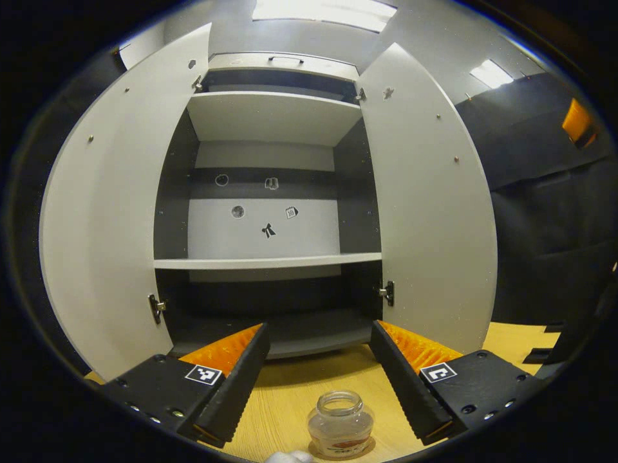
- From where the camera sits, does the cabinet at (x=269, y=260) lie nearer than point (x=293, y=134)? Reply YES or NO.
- YES
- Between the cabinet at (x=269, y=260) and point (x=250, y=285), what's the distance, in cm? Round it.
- 27 cm
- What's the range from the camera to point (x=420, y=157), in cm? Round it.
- 29 cm
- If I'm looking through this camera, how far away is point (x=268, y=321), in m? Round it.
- 0.51 m
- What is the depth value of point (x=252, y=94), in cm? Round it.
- 37 cm
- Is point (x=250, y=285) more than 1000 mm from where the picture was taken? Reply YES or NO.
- NO
